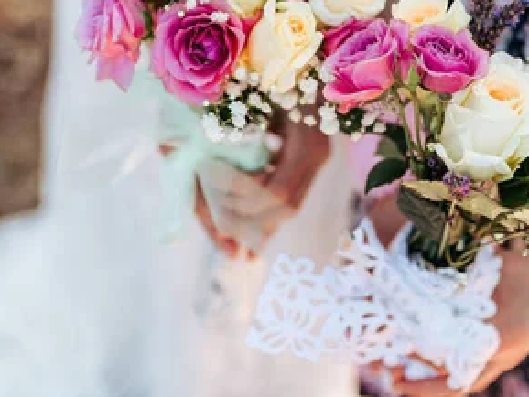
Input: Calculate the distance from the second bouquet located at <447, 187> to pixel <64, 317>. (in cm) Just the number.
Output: 93.6
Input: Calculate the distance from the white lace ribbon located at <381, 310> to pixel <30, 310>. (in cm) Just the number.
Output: 78.1
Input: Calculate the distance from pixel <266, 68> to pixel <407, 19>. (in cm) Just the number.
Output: 9.4
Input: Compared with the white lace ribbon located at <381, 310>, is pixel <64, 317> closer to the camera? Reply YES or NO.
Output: NO
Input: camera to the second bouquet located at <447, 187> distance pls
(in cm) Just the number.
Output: 104.4
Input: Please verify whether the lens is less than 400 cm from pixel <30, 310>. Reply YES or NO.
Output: YES
